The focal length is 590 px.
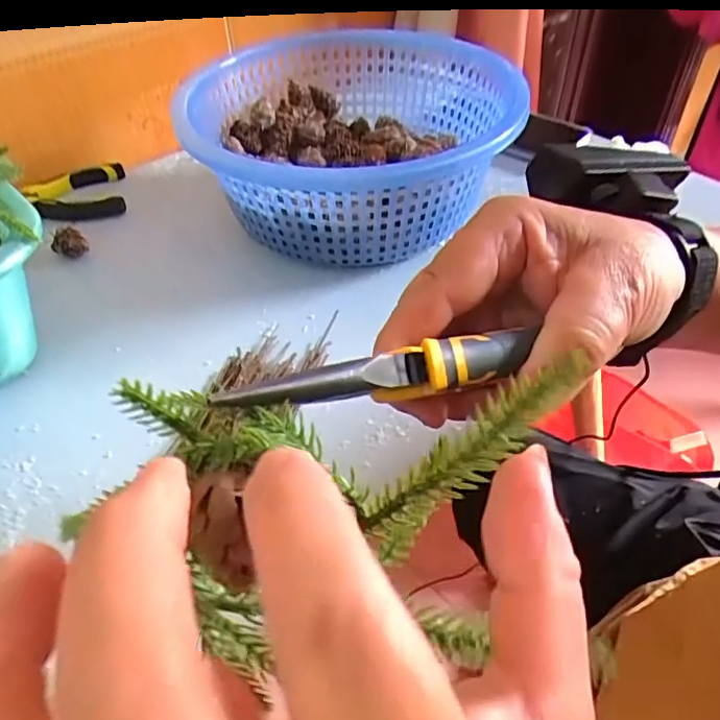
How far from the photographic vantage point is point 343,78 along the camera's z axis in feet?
1.91

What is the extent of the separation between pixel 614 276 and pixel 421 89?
0.43 meters

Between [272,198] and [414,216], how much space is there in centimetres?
10.3

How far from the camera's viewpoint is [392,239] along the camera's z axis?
1.474 ft

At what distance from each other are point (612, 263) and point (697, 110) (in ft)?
5.75

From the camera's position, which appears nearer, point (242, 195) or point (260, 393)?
point (260, 393)

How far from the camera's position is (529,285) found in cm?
21.1

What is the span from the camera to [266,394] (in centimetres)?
14.5

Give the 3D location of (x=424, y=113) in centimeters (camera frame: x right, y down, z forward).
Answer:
(6.3, -24.4, 58.5)

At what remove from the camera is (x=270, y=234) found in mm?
460

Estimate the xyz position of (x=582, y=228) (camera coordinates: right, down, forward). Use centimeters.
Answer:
(8.0, -4.7, 21.3)

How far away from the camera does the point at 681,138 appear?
1658 mm

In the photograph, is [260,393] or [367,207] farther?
[367,207]

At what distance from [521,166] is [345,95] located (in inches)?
7.35

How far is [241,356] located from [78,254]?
0.605 feet

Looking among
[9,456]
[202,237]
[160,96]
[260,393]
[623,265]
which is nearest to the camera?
[260,393]

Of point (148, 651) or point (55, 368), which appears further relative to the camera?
point (55, 368)

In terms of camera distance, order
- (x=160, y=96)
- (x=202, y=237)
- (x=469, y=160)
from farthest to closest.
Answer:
(x=160, y=96) → (x=202, y=237) → (x=469, y=160)

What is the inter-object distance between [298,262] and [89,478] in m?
0.23

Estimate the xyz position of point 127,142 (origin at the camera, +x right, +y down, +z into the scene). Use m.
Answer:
(-0.242, -0.227, 0.617)

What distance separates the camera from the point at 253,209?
1.469 feet

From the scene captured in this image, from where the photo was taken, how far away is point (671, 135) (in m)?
1.60

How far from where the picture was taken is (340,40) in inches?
22.27
